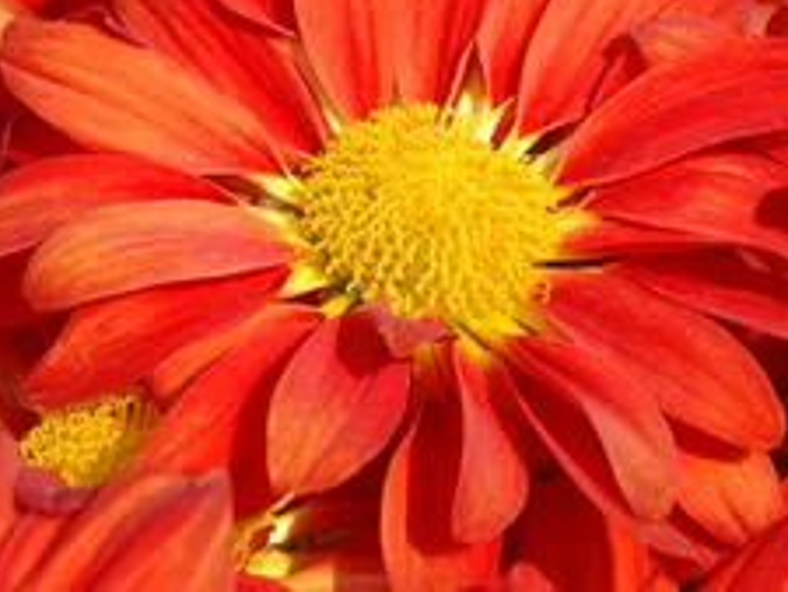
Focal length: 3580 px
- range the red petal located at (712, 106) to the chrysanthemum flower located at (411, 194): 0.022 metres
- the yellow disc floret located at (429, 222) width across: 0.017 metres
